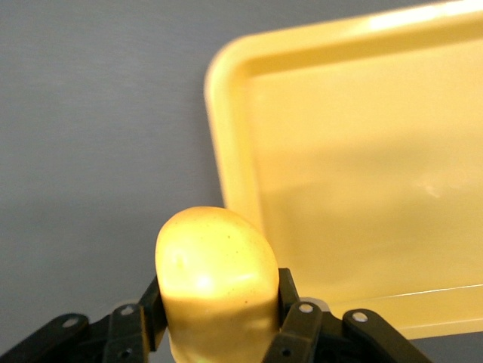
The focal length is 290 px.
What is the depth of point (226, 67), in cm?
20.7
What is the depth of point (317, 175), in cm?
25.0
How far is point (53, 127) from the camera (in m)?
0.247
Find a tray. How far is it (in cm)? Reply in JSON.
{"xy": [346, 122], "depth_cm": 24.1}
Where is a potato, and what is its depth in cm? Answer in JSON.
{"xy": [216, 270], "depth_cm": 12.2}
